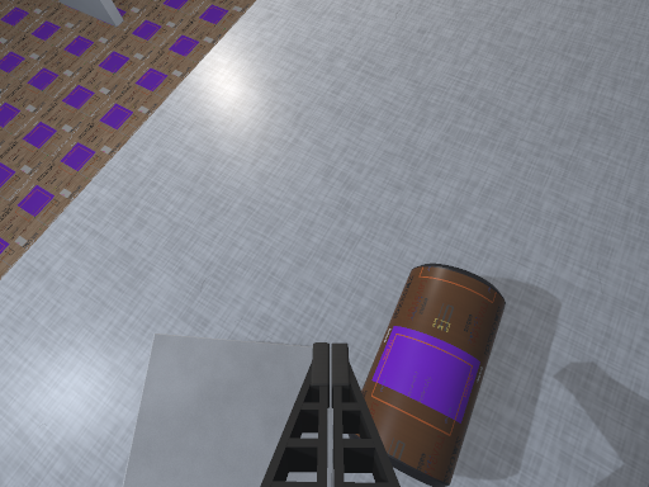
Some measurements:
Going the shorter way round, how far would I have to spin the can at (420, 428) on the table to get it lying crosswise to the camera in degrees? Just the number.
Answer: 64
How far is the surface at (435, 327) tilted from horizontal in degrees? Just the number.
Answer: 14
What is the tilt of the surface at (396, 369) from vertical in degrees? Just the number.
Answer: 52
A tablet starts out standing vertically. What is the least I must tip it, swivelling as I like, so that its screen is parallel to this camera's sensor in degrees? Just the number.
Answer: 68
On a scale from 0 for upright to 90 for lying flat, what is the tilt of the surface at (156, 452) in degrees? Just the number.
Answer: 64
